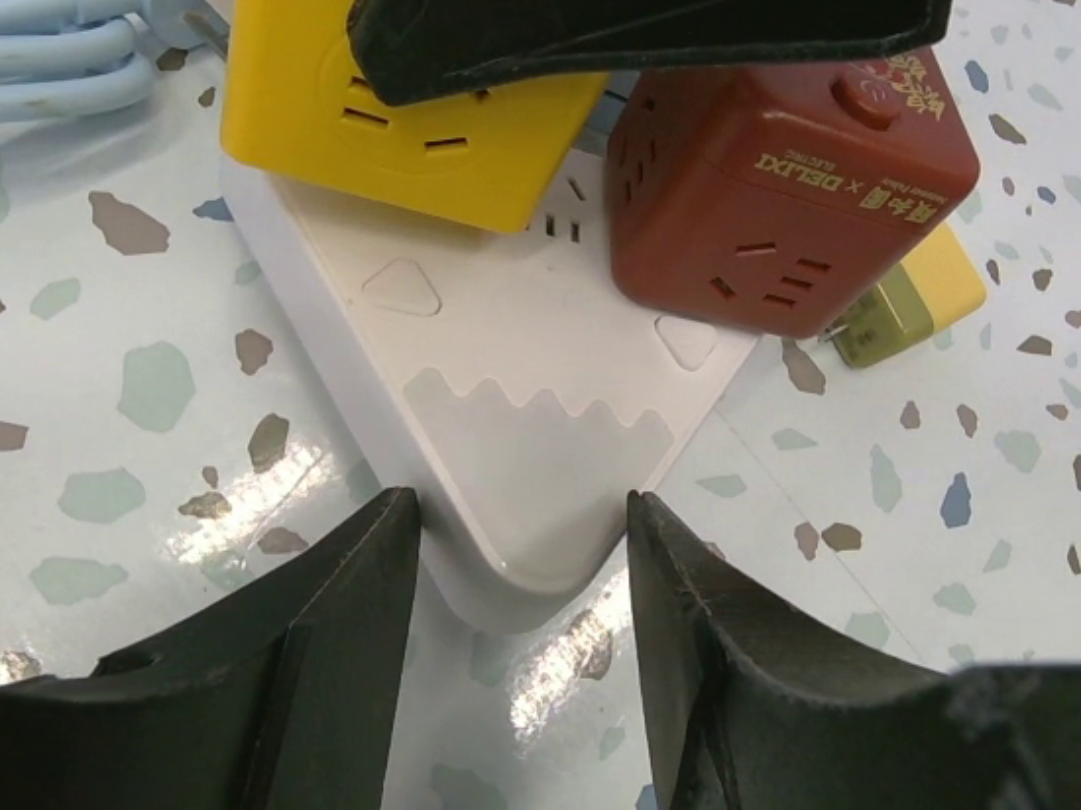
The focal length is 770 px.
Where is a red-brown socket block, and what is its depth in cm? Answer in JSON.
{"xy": [771, 187], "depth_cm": 14.2}
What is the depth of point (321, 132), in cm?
12.4
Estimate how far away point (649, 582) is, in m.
0.11
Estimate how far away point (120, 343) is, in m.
0.17
